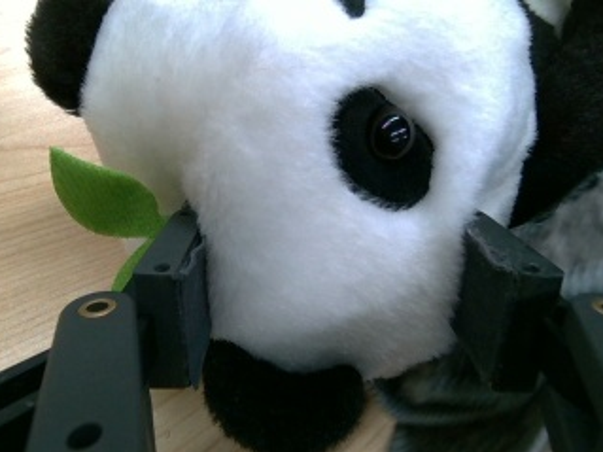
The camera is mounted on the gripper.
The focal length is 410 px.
Q1. Tell me the distance from the camera to the green felt leaf seen at 103,197. Use cm. Answer in JSON.
A1. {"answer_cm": 10.2}

Q2. Estimate the distance from the camera to the surface at 155,278. Use cm. Answer in JSON.
A2. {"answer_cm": 6.8}

Q3. distance camera the surface at 121,161
Use cm. Answer in JSON.
A3. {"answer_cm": 9.8}

